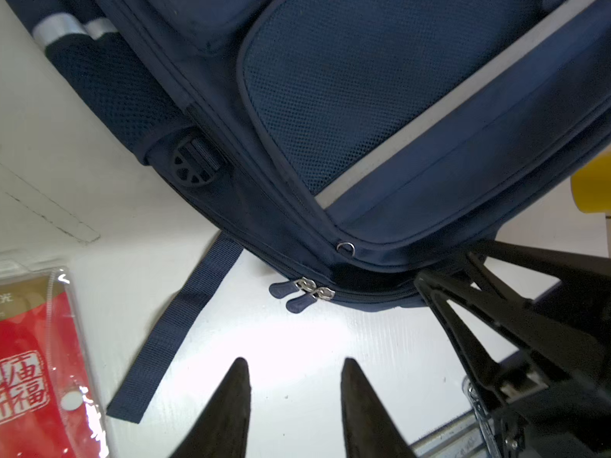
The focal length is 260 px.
Operator: Sliding the red booklet straight sideways out of the frame, which way is the shorter trip, right or left? Answer in JSON.
Robot: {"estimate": "left"}
Operator: Suppose I mirror this picture across its horizontal axis. Would the red booklet then appear on the right or left? Answer in JSON.
Robot: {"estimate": "left"}
